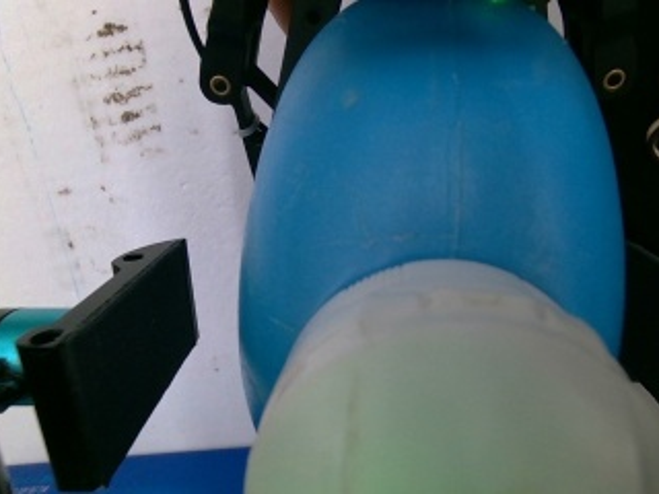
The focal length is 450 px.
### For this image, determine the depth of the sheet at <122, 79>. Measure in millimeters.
250 millimeters

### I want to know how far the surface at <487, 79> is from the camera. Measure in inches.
2.9 inches

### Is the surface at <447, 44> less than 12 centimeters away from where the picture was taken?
yes

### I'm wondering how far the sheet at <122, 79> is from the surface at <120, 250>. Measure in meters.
0.097 meters

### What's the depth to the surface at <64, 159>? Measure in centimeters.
26.3 centimeters

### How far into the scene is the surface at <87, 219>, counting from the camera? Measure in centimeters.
26.8 centimeters

